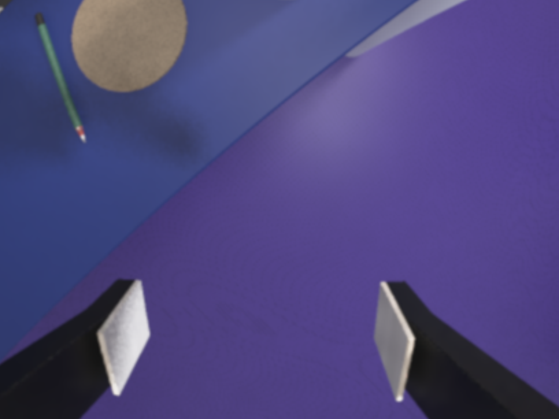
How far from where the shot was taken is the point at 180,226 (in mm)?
1262

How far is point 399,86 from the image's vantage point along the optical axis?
1.133m

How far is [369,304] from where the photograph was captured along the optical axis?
4.382ft

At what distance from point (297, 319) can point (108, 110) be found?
1.183 meters

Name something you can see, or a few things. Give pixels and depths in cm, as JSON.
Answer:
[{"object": "coaster", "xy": [129, 30], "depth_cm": 26.2}, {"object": "pen", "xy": [59, 74], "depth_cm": 26.8}]

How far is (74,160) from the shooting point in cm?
29.3

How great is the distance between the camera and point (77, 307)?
1359 millimetres

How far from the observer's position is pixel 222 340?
1381 millimetres

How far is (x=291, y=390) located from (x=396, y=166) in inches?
36.85

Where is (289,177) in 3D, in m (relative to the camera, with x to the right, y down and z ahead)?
(0.031, -0.099, 1.215)

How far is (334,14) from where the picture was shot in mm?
262

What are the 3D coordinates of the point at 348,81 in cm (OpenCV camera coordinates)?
(20.6, -38.1, 113.2)

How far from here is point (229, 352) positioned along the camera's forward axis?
54.98 inches
